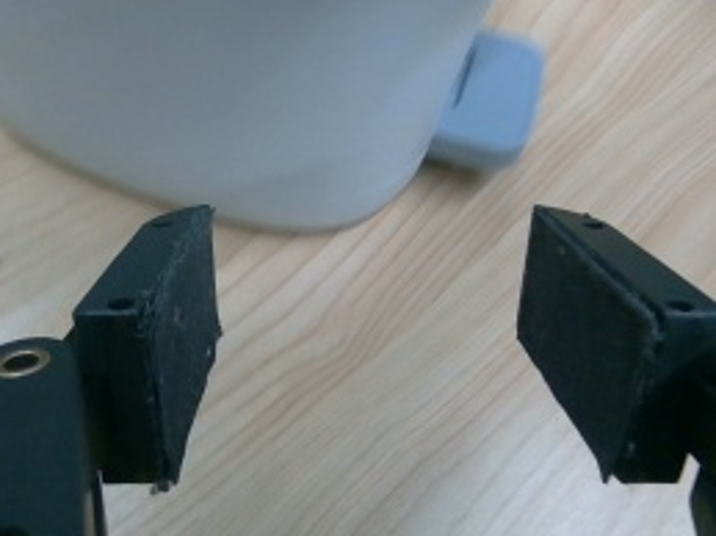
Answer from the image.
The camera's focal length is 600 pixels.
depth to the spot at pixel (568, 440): 0.184 metres.
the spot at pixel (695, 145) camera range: 0.272 metres.
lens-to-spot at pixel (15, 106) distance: 0.197 metres.
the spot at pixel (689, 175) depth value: 0.260 metres.
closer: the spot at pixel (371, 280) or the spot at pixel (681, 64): The spot at pixel (371, 280).
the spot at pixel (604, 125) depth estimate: 0.271 metres.
